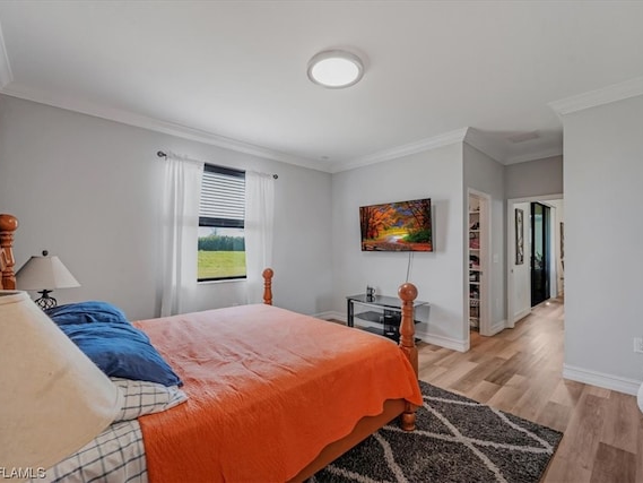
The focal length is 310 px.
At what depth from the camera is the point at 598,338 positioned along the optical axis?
2.67m

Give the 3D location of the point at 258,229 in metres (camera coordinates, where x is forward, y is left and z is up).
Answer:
(4.22, 0.85, 0.17)

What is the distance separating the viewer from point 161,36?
2.04 meters

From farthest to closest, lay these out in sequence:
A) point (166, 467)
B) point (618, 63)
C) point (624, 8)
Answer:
point (618, 63) → point (624, 8) → point (166, 467)

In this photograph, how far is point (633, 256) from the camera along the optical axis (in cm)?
250

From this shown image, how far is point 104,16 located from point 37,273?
174 cm

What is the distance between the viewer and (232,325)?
2.55m

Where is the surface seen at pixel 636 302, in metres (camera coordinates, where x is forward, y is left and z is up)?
(2.48, -2.64, -0.51)

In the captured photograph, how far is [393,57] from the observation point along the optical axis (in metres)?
2.19

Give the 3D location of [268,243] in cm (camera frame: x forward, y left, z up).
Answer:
(430, 73, -3)

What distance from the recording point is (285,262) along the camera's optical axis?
181 inches

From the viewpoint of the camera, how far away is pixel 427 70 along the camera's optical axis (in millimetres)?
2353

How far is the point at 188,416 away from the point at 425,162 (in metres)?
3.75

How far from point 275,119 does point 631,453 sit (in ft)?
12.6

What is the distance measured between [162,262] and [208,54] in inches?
87.0

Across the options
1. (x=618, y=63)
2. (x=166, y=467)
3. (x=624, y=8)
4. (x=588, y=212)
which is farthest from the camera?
(x=588, y=212)

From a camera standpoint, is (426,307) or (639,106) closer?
(639,106)

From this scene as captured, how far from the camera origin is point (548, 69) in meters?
2.30

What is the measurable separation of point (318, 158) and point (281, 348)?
3.49 m

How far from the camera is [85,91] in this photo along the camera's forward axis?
9.06ft

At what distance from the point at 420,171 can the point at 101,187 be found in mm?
3625

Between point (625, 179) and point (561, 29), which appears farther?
point (625, 179)
